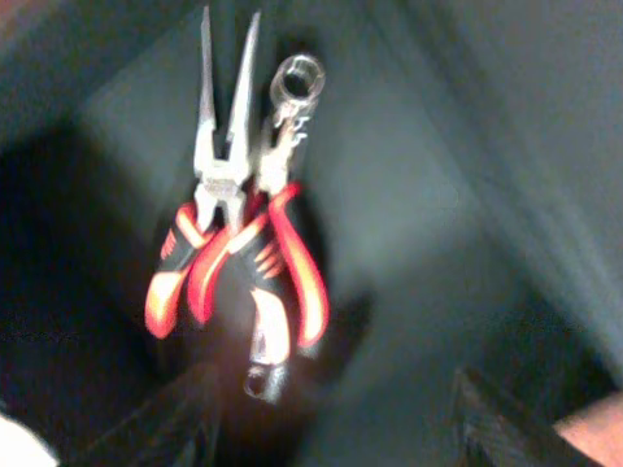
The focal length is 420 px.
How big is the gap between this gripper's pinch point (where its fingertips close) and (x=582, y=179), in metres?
0.09

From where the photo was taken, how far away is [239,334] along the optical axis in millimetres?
221

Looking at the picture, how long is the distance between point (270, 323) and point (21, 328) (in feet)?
0.33

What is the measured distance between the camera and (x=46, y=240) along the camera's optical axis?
202 millimetres

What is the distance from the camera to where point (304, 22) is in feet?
0.56

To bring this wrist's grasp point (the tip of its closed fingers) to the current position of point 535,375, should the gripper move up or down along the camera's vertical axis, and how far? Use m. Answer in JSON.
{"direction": "down", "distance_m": 0.024}

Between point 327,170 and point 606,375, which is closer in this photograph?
point 606,375

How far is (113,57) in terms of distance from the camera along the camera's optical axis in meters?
0.17

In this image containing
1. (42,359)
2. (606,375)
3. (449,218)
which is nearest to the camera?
(606,375)

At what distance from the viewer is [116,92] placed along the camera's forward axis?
184mm

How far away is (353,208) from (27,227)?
0.484 feet

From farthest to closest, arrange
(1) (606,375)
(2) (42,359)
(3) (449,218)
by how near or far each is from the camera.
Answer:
(3) (449,218) > (2) (42,359) > (1) (606,375)

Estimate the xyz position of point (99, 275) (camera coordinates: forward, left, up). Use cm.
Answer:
(21.2, 10.4, -2.1)

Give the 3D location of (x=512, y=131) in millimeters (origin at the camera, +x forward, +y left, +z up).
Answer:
(109, -54, 27)

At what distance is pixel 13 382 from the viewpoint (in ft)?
0.49

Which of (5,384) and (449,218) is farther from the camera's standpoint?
(449,218)

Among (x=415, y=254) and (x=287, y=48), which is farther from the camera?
(x=415, y=254)

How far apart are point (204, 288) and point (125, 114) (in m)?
0.08

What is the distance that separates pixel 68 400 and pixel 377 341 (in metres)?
0.14

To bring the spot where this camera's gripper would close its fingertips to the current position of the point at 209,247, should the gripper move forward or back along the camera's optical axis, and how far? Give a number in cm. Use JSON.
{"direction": "forward", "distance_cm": 9.4}

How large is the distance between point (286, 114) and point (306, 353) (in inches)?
4.82

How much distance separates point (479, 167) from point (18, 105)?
16.6cm

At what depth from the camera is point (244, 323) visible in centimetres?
21.9

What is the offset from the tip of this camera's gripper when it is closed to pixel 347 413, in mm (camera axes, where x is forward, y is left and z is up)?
(137, -15, -65)

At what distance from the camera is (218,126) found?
0.18 meters

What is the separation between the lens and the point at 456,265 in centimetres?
20.3

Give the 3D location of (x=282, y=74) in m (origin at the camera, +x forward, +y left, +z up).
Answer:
(0.173, 0.012, 0.065)
